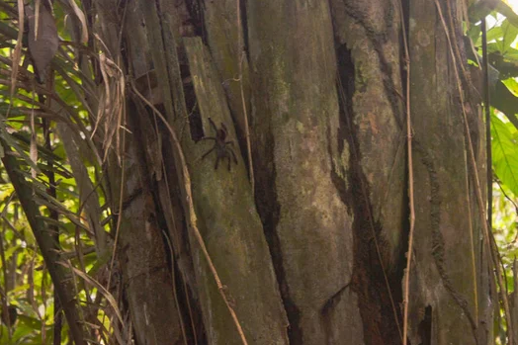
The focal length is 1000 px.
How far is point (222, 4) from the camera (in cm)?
244.5
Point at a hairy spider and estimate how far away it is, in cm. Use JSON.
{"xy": [220, 145], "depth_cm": 231.6}
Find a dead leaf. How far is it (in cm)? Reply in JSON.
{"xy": [42, 40], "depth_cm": 232.8}
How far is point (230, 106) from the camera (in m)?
2.384
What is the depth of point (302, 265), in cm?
224.3
